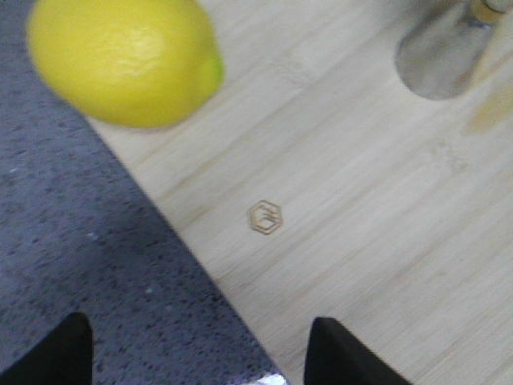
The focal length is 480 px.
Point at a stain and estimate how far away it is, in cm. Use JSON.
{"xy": [495, 111], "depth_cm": 24.9}
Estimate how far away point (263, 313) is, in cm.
23.0
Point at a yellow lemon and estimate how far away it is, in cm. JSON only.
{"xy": [132, 62], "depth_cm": 18.7}
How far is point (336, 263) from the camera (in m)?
0.235
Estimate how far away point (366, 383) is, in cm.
8.5
